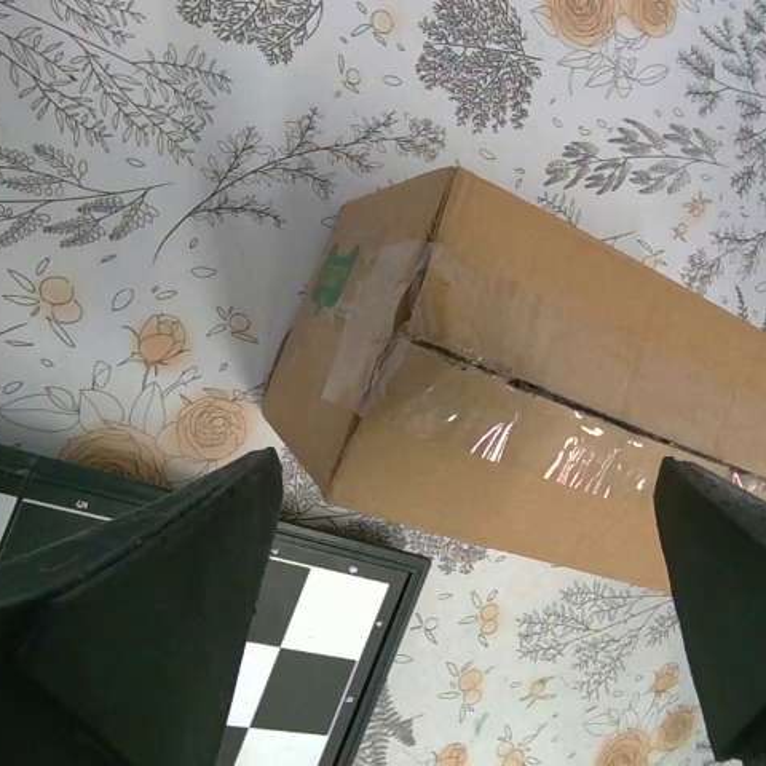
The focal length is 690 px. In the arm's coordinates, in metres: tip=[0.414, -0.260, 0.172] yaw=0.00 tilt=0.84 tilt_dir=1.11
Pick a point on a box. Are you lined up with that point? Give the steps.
Box: at (505, 366)
Spot straight below the gripper: (412, 446)
Error right in the image ~ 0.026 m
Error up in the image ~ 0.020 m
Image right, in the arm's axes = (cos(yaw), sin(yaw)) = (cos(0.00), sin(0.00)) = (1.000, 0.000)
Image up, in the arm's axes = (-sin(yaw), cos(yaw)) = (0.000, 1.000)
Move = error right * image right + error up * image up = 0.026 * (1.000, 0.000) + 0.020 * (0.000, 1.000) = (0.026, 0.020) m
New position = tip + move = (0.414, -0.260) + (0.026, 0.020) = (0.440, -0.240) m
Length of the move = sqrt(0.026**2 + 0.020**2) = 0.033 m
Lined up (within 0.02 m)? 0.033 >= 0.02, so no
